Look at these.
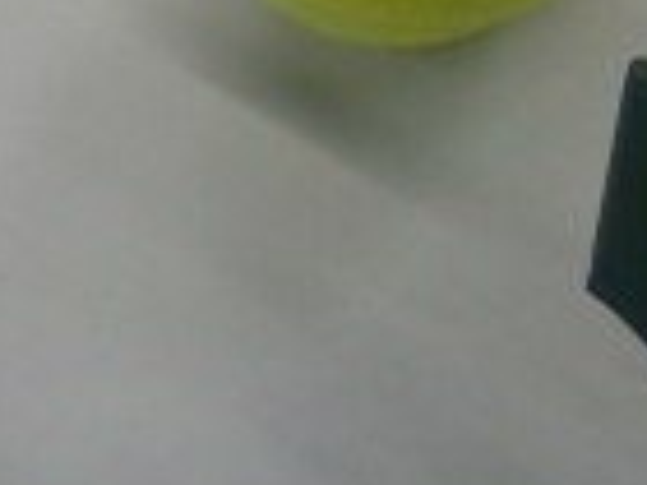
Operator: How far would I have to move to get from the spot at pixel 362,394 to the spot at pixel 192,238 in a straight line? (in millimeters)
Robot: 39
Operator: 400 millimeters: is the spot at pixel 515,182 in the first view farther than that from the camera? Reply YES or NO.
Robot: NO
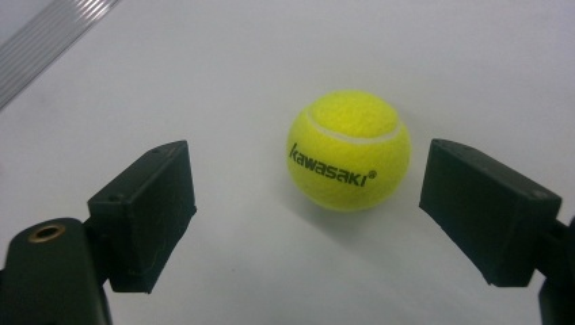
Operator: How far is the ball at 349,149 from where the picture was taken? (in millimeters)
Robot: 134
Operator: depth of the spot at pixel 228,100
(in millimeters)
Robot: 241
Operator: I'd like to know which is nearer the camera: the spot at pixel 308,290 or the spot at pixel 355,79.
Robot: spot at pixel 308,290
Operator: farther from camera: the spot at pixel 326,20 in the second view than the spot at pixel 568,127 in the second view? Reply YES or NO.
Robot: YES
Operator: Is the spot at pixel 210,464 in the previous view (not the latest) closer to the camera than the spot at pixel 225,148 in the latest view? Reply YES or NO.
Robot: YES
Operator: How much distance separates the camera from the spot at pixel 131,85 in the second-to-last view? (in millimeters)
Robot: 184
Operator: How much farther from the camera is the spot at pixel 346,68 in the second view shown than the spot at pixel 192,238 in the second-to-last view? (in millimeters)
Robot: 55
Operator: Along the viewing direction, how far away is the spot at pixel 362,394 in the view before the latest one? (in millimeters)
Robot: 165
